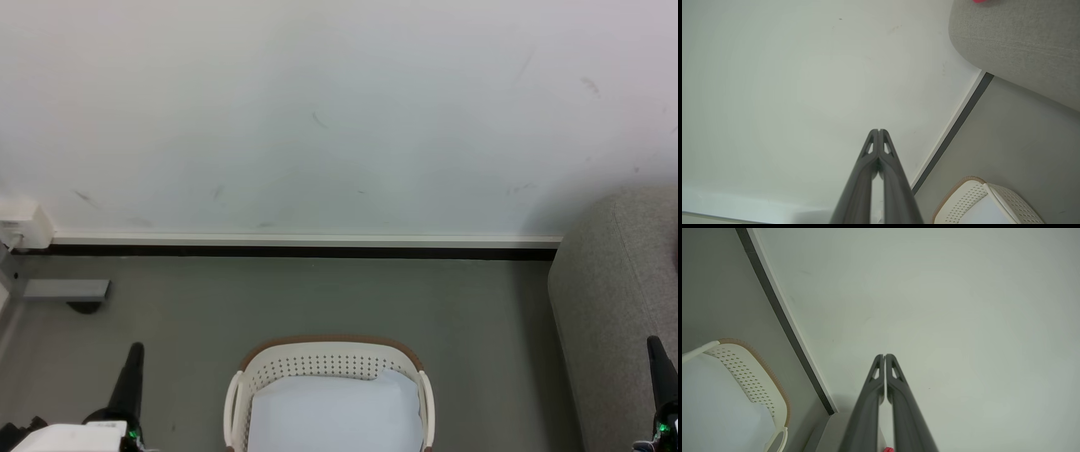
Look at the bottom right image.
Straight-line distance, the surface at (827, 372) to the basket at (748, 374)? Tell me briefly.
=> Somewhere around 39.6 centimetres.
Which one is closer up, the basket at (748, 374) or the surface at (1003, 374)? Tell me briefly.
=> The basket at (748, 374), by the look of it.
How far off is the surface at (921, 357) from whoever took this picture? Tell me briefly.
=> Estimated at 65.5 centimetres.
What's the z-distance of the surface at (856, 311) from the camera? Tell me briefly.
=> Somewhere near 58.1 centimetres.
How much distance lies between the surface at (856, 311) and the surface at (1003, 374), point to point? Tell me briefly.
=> Estimated: 66.7 centimetres.
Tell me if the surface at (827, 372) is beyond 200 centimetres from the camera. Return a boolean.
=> false
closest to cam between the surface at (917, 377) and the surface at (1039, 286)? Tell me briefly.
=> the surface at (1039, 286)
